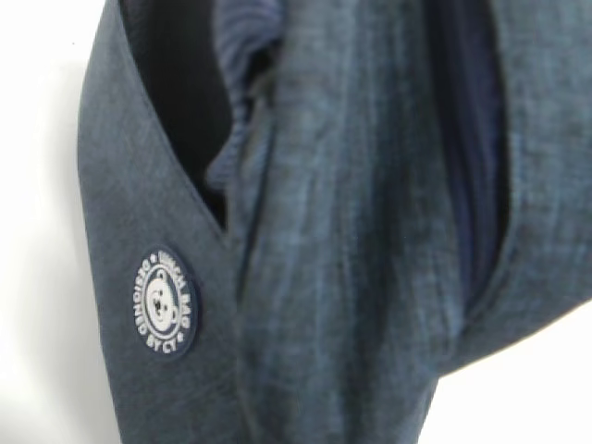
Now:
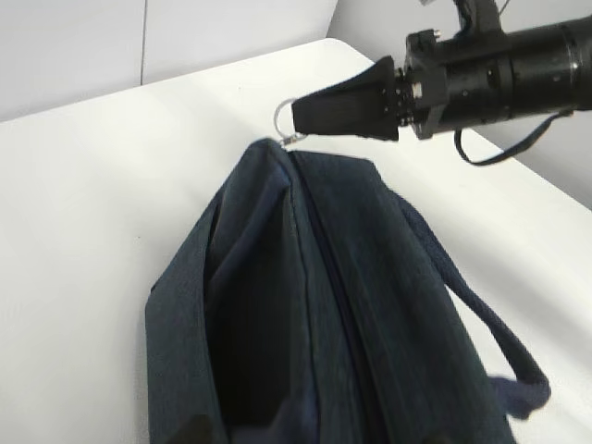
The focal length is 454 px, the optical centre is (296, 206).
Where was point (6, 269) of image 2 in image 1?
out of view
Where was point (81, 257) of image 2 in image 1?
out of view
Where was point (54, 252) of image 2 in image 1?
out of view
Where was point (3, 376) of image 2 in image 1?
out of view
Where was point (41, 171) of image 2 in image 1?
out of view
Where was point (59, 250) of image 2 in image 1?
out of view
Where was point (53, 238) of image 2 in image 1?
out of view
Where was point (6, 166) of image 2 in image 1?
out of view
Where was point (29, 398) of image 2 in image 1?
out of view
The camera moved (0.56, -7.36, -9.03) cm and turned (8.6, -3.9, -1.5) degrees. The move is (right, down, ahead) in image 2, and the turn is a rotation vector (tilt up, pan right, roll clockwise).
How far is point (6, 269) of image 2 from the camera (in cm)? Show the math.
Match in image 1: out of view, so can't triangulate
Depth by eye ~ 37.0 cm
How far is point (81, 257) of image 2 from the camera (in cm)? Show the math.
Match in image 1: out of view, so can't triangulate
Depth by eye ~ 39.2 cm
